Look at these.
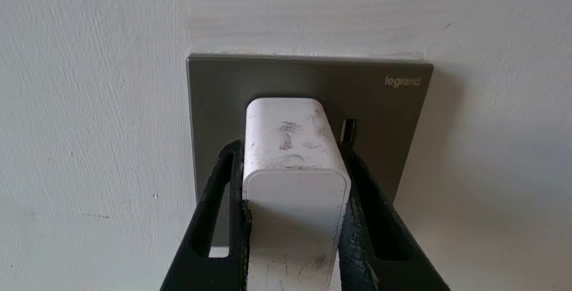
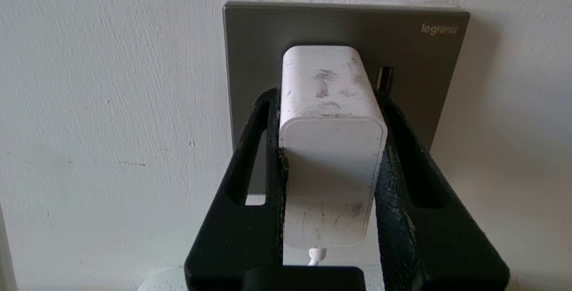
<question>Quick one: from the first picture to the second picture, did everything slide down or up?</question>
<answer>up</answer>
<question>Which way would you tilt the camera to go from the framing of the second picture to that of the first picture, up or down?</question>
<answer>up</answer>
